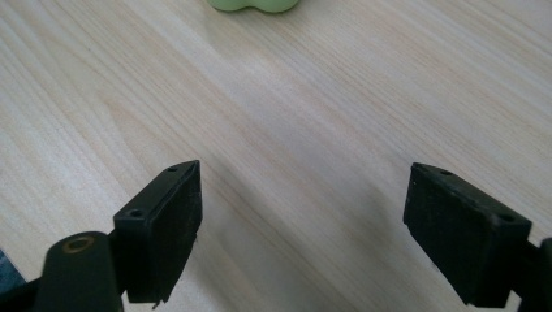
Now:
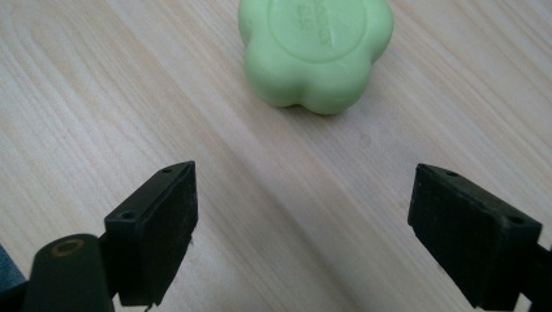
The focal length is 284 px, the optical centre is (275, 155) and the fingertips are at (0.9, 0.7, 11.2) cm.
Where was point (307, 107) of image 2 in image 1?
[258, 7]
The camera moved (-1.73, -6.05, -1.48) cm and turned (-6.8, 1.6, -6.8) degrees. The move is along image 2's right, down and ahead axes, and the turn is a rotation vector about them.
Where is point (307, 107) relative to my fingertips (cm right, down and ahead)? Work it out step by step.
Same point in image 1: (258, 7)
Lens distortion: small
Without the rotation = (258, 7) rotated by (6.8, -1.6, 6.8) degrees = (270, -41)
Disparity in y = -41 - 107 = -148 px
Pixels from centre = -41 - 155 = -196 px
Depth = (focal length * move down - pixels from centre * move ahead) / disparity = (284 * (-6.05) - (-196) * (-1.48)) / (-148) = (-1718.2 - 290.08) / (-148) = -2008.28 / (-148) = 13.6 cm
Right of the camera = (x - centre x) * depth / focal length = (307 - 275) * 13.6 / 284 = 1.5 cm
Down from the camera = (y - centre y) * depth / focal length = (107 - 155) * 13.6 / 284 = -2.3 cm
Offset = (right, down, depth) - fingertips = (1.5, -2.3, 13.6) - (0.9, 0.7, 11.2) = (0.6, -3.0, 2.4) cm
Between the fingers? no
